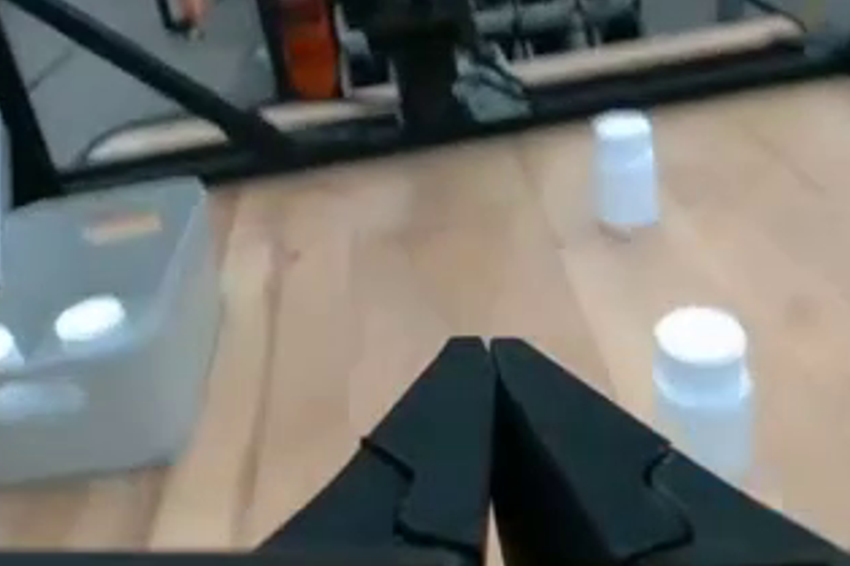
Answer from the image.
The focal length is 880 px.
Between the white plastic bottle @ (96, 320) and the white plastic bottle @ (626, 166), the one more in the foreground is the white plastic bottle @ (96, 320).
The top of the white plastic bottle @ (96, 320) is 0.08 metres above the table.
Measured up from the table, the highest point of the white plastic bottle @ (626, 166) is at 0.07 metres.
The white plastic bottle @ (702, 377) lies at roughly 0.36 metres from the camera.
